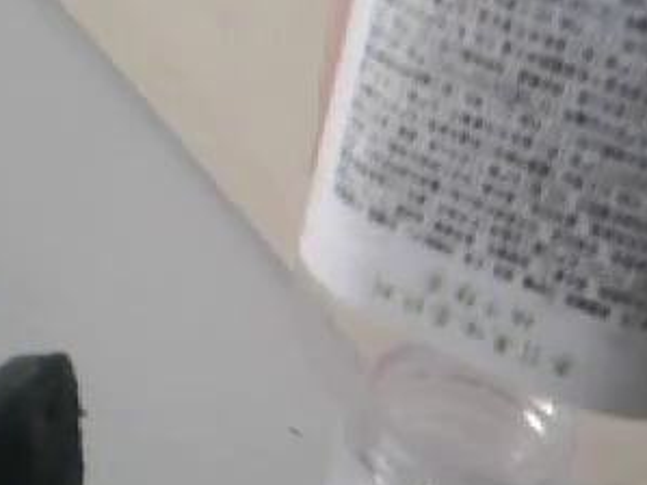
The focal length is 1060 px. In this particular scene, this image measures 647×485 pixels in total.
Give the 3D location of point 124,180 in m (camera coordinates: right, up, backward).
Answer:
(-0.088, 0.028, -0.481)

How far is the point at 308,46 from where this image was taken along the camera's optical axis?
0.387 m

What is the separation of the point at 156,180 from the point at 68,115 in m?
0.049

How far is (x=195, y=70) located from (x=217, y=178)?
0.057 m

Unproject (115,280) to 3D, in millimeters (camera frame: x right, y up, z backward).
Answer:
(-87, -15, -461)

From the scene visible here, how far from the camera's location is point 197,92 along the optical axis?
0.463 metres

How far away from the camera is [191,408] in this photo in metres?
0.448

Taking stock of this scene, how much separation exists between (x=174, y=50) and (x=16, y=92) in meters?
0.076

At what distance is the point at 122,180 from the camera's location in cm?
48.1

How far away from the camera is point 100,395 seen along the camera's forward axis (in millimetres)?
440

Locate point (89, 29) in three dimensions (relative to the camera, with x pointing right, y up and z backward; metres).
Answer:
(-0.109, 0.100, -0.504)

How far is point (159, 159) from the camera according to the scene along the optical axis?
19.35 inches

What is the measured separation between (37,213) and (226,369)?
0.103 metres

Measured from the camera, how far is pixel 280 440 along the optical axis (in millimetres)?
454

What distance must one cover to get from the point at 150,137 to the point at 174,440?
0.139 meters

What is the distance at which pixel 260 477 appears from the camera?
1.463 feet

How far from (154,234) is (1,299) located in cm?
6.7

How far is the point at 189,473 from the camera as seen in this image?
438 millimetres
